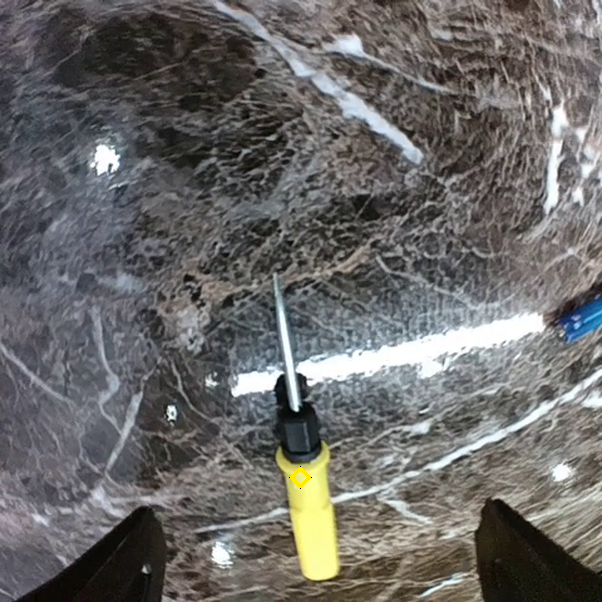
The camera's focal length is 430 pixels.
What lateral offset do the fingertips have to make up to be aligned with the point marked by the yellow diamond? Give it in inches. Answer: 0.3 to the left
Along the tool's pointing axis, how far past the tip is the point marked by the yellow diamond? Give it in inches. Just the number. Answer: 1.6
